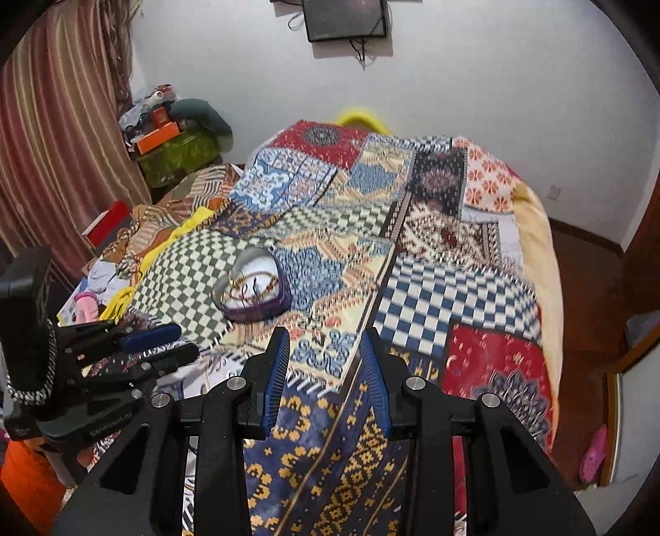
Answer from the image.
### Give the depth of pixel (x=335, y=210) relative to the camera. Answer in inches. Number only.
19.1

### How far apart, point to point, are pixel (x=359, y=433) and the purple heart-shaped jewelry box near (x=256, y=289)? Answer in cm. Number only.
20.1

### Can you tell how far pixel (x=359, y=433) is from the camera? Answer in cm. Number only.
17.7

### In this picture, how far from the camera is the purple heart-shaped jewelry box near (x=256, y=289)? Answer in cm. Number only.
30.3

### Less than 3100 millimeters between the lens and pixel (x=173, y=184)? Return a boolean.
True

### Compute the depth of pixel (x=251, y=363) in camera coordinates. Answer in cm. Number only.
9.2

